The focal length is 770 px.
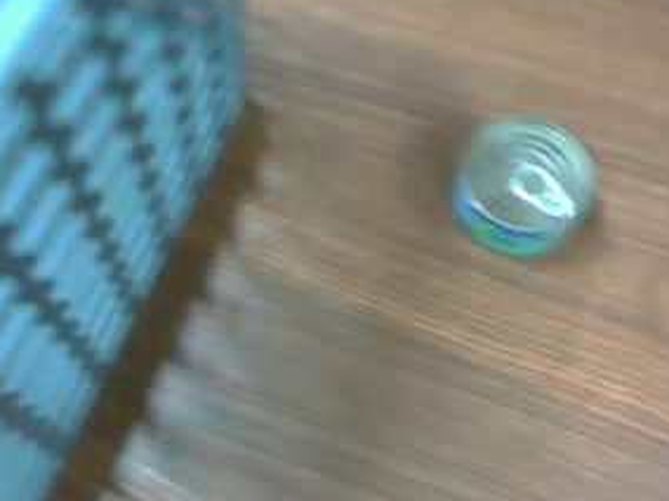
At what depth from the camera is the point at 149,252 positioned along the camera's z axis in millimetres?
370

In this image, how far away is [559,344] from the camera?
422 millimetres

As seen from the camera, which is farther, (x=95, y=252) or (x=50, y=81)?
(x=95, y=252)

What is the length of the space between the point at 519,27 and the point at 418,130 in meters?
0.113

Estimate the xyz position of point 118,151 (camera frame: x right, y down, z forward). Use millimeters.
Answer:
(-80, -37, 280)

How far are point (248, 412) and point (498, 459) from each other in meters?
0.131

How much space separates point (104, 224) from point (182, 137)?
0.241ft

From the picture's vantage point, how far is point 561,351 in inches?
16.53

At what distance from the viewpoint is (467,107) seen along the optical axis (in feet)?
1.602

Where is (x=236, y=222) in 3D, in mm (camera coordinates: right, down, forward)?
(-58, -17, 452)

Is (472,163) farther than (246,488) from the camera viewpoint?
Yes

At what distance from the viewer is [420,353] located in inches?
16.48

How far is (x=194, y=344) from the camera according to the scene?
16.55 inches

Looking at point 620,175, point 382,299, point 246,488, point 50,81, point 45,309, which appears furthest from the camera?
point 620,175

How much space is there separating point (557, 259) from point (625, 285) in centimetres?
4.0

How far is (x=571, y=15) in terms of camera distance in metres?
0.522

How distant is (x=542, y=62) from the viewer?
503 millimetres

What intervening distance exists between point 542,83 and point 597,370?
19.2 centimetres

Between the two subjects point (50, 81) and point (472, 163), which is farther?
point (472, 163)

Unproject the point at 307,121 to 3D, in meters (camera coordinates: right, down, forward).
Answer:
(-0.017, -0.083, 0.483)

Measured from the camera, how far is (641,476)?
393mm

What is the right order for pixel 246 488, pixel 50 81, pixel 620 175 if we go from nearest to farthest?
1. pixel 50 81
2. pixel 246 488
3. pixel 620 175

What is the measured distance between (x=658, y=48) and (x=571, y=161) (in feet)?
0.471
